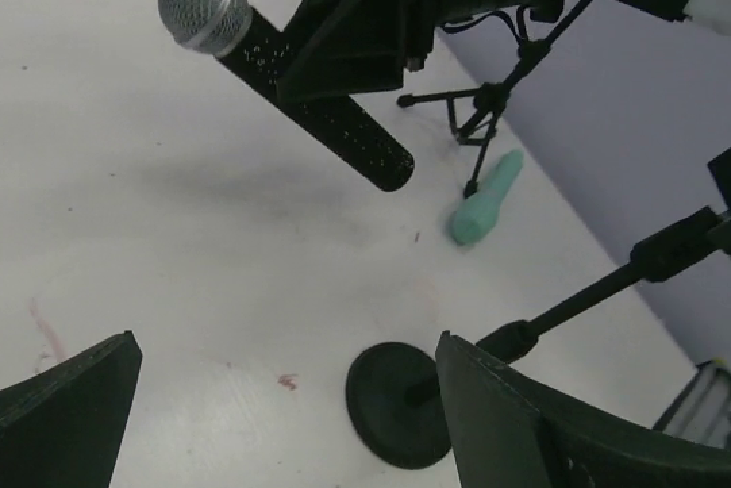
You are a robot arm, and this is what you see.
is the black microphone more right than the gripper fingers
no
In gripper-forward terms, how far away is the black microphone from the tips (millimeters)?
221 mm
